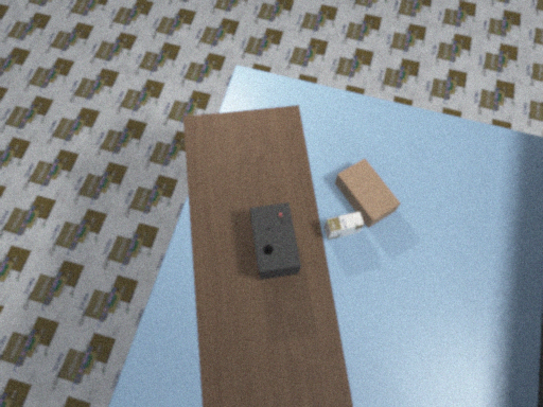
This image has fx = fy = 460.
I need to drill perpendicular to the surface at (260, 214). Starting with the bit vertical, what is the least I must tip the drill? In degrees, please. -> 0
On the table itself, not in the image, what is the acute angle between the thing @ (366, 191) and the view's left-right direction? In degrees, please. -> 58
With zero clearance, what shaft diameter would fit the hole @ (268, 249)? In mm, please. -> 18
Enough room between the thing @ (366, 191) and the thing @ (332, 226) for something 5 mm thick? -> yes
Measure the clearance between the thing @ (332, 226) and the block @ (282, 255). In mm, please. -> 60
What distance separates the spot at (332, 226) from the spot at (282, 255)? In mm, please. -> 103
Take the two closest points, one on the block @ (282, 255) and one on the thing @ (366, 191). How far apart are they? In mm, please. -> 108
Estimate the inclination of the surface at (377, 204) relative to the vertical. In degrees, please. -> 90
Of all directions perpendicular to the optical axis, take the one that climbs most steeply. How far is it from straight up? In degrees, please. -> 67
